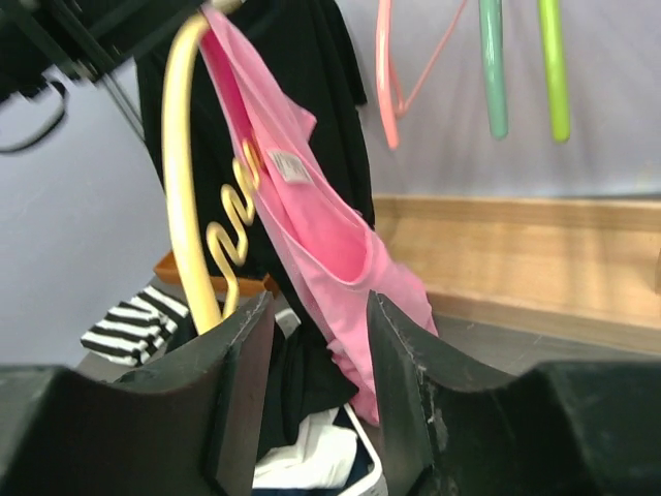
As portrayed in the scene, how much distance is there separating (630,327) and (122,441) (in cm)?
57.4

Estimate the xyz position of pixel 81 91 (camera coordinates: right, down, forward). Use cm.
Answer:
(-55.2, -36.5, 90.8)

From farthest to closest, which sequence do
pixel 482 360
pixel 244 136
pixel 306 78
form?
pixel 306 78 > pixel 482 360 > pixel 244 136

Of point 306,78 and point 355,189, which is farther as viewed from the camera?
point 355,189

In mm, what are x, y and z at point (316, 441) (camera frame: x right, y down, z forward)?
(-10, 216, 462)

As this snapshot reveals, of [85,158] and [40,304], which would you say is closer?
[40,304]

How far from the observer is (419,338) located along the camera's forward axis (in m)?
0.097

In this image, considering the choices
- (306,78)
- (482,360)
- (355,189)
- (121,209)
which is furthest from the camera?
(121,209)

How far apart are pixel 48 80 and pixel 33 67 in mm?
16

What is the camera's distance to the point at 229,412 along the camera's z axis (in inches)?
3.27

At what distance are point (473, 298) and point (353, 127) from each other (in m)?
0.334

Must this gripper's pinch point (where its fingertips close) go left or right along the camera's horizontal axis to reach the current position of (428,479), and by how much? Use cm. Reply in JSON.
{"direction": "right", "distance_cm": 2.0}

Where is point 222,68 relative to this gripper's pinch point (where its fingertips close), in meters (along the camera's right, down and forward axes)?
(-0.071, -0.149, 0.138)

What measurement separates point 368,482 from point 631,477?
1.530 feet

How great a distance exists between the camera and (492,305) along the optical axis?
0.561 metres

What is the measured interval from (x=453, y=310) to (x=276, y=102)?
16.92 inches

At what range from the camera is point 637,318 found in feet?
1.540

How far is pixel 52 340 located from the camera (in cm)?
86.3

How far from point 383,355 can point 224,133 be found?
17.29 inches

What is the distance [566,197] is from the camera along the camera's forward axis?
29.34 inches

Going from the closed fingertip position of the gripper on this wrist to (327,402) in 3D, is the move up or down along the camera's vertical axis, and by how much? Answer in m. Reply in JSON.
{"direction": "down", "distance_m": 0.148}

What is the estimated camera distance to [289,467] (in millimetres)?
448

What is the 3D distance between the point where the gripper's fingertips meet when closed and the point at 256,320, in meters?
0.040

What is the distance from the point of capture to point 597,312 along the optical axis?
0.493 meters

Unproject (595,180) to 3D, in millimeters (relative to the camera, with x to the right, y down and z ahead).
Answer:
(487, -130, 723)

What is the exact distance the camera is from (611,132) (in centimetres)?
65.9

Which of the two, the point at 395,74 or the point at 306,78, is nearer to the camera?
the point at 306,78
